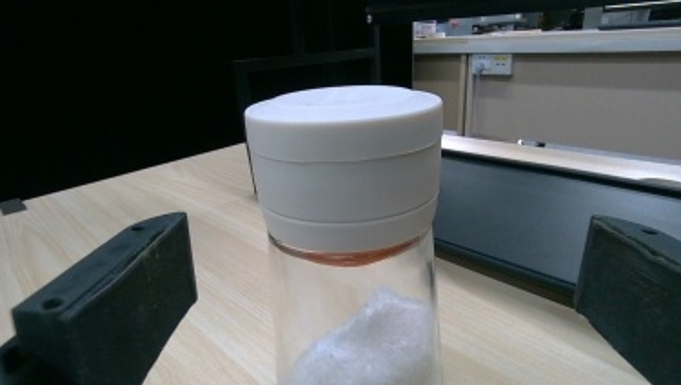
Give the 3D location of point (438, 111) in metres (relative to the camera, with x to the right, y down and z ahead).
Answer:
(0.027, -0.022, 0.109)

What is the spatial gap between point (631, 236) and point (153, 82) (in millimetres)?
1233

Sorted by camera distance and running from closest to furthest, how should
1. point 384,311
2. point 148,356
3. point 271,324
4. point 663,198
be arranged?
point 148,356, point 384,311, point 271,324, point 663,198

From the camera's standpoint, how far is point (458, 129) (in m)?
1.872

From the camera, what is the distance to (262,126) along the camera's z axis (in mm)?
105

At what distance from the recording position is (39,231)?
1.327ft

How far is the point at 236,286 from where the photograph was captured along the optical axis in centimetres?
29.4

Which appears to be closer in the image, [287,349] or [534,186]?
[287,349]

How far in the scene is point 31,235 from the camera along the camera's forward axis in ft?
1.299

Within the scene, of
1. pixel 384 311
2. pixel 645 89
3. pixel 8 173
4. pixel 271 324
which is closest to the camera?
pixel 384 311

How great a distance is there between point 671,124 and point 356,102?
167.2cm

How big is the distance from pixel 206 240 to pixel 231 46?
1029 millimetres

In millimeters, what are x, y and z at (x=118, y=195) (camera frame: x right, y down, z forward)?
(-275, 3, 493)

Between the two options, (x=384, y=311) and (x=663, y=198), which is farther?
(x=663, y=198)

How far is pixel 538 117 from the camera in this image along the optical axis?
1616 millimetres

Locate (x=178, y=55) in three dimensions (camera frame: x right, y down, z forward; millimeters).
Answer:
(-464, -394, 1144)

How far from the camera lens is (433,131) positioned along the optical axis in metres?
0.108

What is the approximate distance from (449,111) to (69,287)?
6.373 feet

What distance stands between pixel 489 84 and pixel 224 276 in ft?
5.481

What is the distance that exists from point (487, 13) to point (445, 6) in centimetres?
4.8

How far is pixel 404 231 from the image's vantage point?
0.369 feet

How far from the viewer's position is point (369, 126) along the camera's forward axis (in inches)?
3.81

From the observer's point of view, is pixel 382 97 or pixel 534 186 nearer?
pixel 382 97
